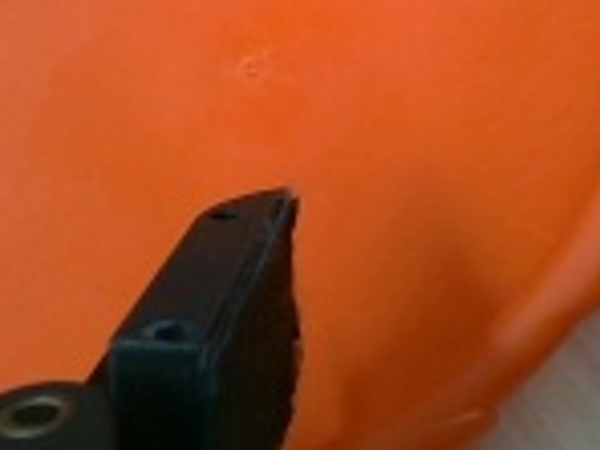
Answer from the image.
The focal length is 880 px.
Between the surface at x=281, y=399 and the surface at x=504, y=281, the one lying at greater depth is the surface at x=504, y=281.
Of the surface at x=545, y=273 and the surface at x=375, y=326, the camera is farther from the surface at x=375, y=326.
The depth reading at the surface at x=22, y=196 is 157 mm.
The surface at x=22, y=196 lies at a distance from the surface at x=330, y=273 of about 59 mm.
